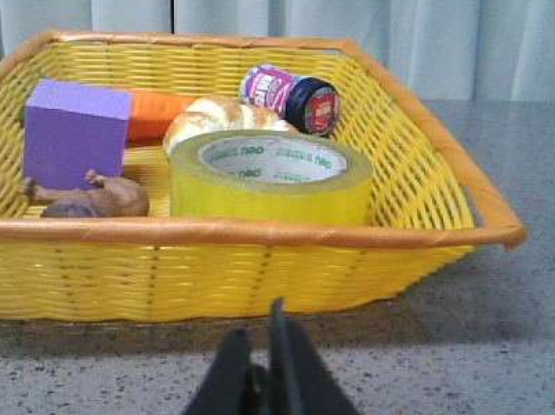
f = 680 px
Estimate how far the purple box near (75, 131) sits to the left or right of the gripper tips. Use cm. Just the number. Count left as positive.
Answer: +11.3
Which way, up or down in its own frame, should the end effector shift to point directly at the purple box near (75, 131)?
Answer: down
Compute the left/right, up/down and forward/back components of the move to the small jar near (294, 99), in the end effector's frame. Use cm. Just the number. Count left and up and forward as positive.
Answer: (-2.7, -4.8, +42.7)
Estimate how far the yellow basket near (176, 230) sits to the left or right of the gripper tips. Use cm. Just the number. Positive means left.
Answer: +3.4
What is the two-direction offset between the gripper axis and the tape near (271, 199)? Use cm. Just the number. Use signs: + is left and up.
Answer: (-0.4, -4.5)
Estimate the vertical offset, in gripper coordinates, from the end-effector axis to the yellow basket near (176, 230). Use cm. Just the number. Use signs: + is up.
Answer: -3.8
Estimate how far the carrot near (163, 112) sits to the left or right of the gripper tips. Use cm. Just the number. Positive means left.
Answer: +7.5
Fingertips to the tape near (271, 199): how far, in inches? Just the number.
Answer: 8.1
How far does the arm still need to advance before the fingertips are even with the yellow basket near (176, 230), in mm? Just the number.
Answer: 148
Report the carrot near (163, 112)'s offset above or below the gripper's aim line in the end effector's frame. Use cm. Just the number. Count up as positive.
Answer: -5.6
